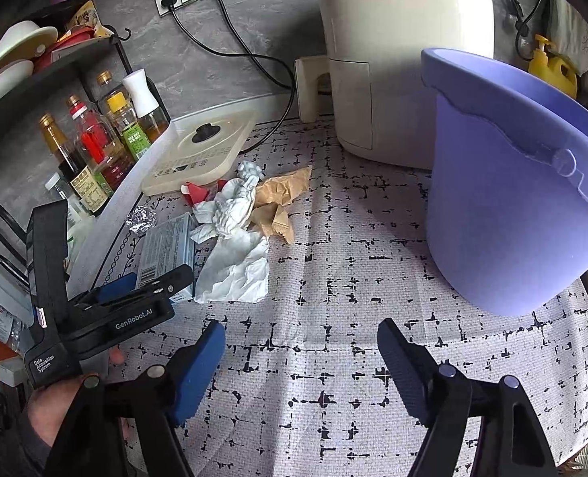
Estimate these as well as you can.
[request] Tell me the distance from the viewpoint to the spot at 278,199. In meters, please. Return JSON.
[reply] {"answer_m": 0.243}
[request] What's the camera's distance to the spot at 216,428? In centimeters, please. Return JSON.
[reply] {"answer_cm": 13.9}
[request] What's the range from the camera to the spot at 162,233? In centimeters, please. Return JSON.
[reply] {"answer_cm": 25.9}
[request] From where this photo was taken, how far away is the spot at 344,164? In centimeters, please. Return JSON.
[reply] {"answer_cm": 30.9}
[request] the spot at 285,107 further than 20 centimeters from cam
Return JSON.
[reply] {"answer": true}
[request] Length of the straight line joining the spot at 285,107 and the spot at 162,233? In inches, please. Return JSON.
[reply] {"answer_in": 13.1}
